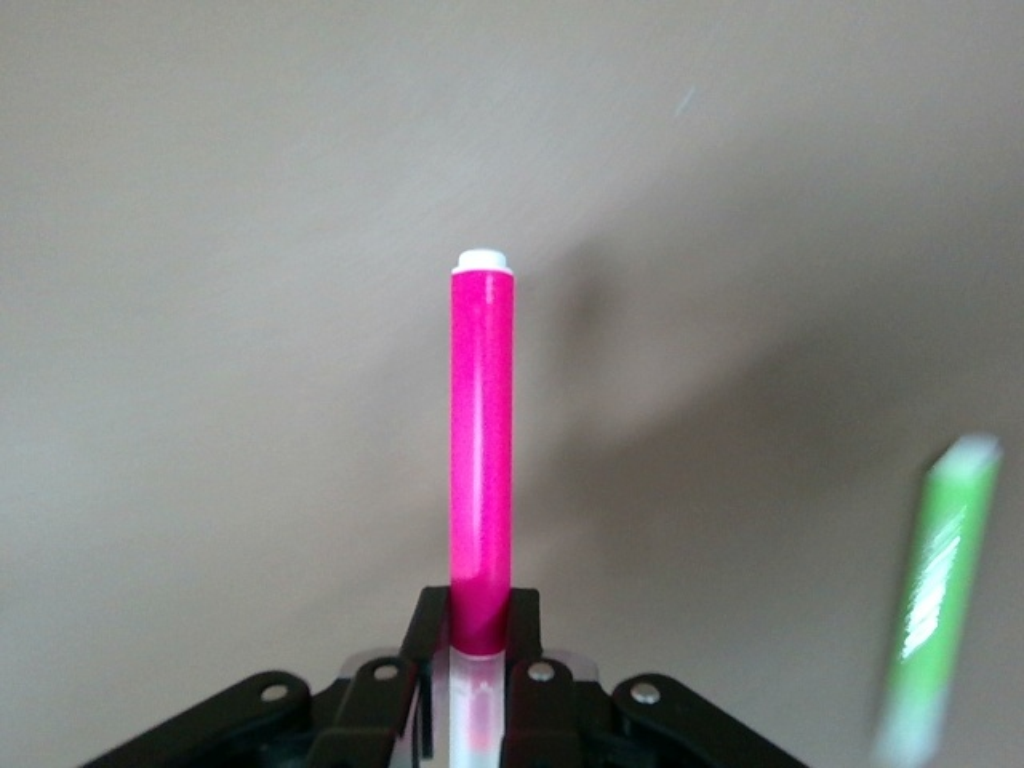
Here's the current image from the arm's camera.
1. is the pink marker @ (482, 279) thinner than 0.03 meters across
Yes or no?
yes
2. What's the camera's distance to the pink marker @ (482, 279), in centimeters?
14.1
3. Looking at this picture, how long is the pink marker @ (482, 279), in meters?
0.095
